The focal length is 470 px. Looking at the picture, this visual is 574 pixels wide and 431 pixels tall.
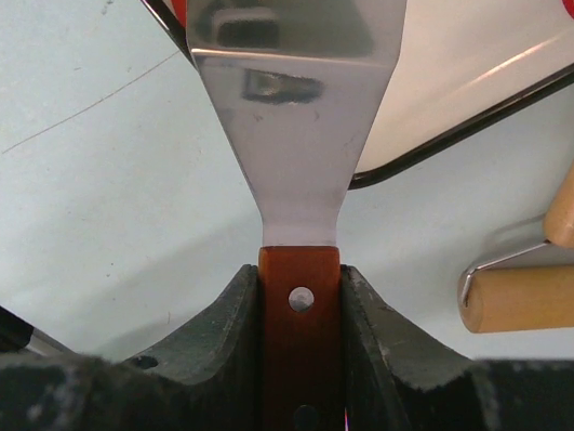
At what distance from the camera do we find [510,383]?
0.033 meters

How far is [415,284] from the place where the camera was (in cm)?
31.5

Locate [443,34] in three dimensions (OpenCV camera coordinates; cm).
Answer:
(7.0, -8.1, 20.5)

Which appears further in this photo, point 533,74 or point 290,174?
point 533,74

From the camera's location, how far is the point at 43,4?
0.189 meters

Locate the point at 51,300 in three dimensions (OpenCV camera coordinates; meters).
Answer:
(-0.151, 0.054, 0.301)

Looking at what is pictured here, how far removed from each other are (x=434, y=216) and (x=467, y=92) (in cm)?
7.9

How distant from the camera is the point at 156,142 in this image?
9.16 inches

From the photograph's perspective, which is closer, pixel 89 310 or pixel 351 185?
pixel 351 185

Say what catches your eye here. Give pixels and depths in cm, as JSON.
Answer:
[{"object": "metal spatula", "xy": [299, 274], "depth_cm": 12.0}, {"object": "wooden rolling pin", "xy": [543, 298], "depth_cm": 28.5}]

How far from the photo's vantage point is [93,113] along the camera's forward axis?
0.723ft

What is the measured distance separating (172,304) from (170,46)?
173mm

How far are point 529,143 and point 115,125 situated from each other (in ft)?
0.702

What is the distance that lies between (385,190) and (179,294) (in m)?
0.148

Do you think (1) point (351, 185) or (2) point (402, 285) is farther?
(2) point (402, 285)

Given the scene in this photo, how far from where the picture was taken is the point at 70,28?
0.195 meters

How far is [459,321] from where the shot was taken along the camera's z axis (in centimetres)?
34.5

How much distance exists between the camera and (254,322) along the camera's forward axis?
11.4cm
